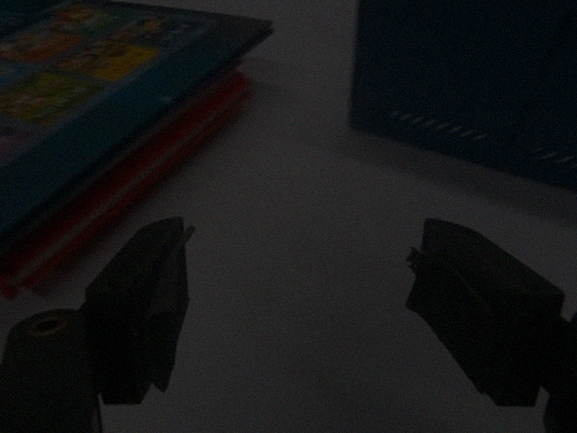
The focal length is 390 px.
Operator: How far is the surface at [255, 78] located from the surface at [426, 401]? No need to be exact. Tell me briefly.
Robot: Approximately 239 millimeters.
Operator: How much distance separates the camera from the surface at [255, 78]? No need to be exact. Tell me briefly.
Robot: Approximately 293 millimeters.
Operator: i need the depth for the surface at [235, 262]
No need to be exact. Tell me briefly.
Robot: It's about 177 millimeters away.
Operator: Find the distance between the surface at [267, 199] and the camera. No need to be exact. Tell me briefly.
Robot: Maybe 205 millimeters.
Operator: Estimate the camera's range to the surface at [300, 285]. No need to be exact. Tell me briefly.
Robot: It's roughly 169 millimeters from the lens.
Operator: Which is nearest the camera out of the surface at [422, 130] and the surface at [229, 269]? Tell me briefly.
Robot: Going with the surface at [229, 269].
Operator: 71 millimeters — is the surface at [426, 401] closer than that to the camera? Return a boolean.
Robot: false
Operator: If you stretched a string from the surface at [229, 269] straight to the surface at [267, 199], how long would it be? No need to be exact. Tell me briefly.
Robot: About 47 millimeters apart.
